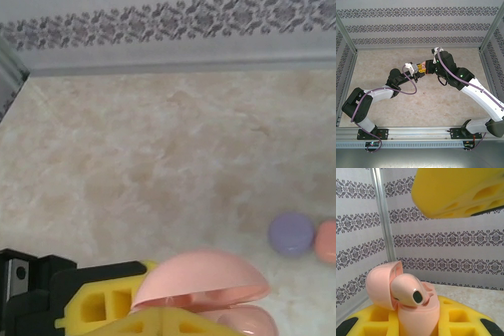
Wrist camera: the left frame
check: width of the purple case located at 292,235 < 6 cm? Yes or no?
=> yes
